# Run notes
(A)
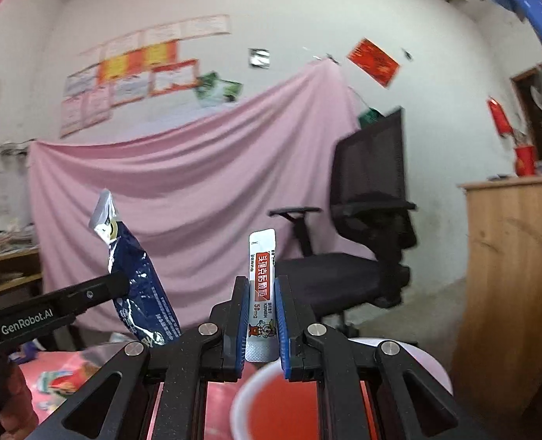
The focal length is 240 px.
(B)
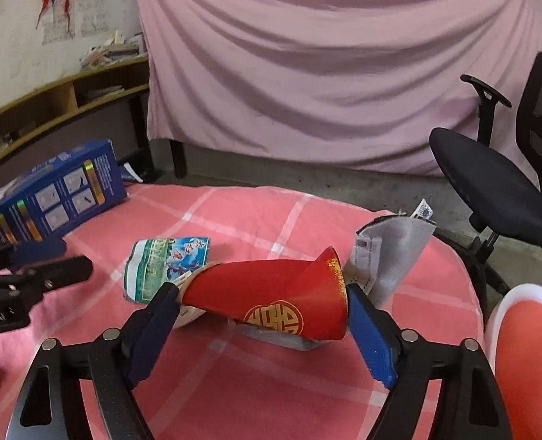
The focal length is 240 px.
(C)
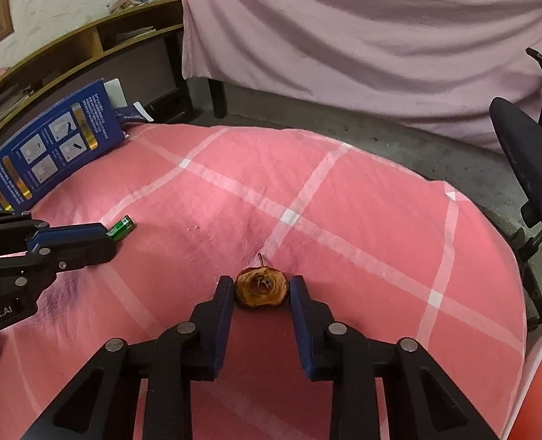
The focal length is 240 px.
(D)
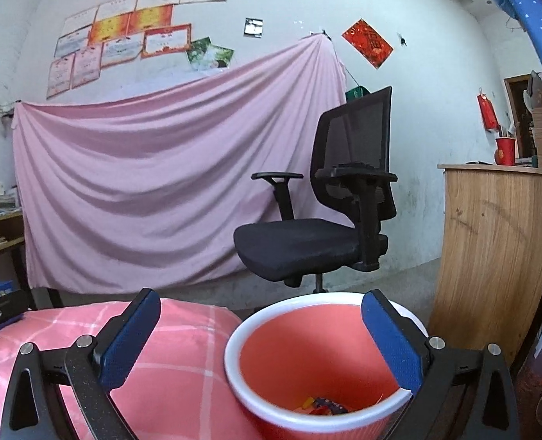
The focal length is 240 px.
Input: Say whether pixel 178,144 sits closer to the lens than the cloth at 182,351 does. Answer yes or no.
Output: no
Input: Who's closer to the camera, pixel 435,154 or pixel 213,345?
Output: pixel 213,345
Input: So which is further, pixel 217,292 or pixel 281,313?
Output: pixel 217,292
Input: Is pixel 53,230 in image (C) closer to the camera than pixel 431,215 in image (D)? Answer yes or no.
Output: yes
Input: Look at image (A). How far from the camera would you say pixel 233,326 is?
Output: 66 millimeters
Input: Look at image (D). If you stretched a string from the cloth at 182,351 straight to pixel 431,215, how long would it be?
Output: 1779 millimeters
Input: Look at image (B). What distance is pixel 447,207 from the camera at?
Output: 889 millimeters
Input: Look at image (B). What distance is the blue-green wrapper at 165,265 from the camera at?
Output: 171 millimeters
